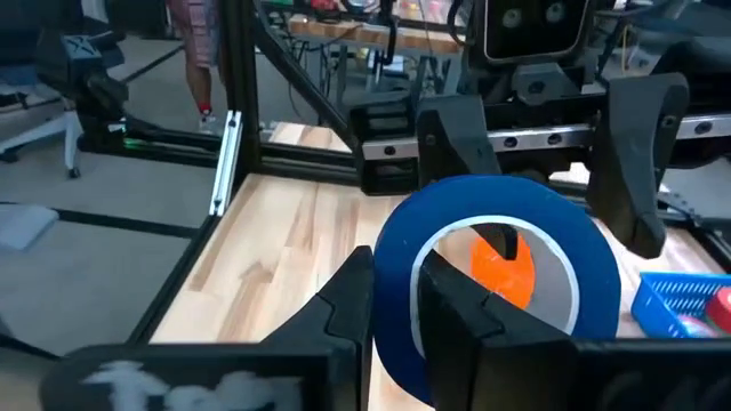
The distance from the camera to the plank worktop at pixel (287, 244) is 49.0 centimeters.
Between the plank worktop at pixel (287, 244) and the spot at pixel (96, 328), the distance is 117.7 centimeters.
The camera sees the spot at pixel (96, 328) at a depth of 125.8 centimeters.
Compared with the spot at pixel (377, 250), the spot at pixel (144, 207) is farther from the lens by 167.0 centimeters.
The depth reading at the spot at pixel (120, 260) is 149.8 centimeters.
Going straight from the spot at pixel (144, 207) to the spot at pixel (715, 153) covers 199.6 centimeters.
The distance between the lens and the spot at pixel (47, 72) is 52.1 centimeters.
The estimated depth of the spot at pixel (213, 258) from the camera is 45.9 centimeters.
